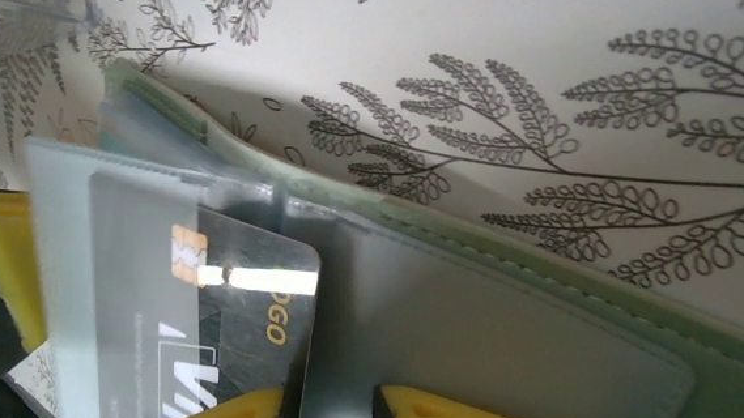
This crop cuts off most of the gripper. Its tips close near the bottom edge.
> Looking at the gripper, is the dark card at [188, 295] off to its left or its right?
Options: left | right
left
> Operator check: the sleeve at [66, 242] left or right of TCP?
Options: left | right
left
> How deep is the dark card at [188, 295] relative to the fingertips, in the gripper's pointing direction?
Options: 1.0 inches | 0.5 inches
0.5 inches
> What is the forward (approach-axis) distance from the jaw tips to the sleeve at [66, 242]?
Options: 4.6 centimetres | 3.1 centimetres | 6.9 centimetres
3.1 centimetres
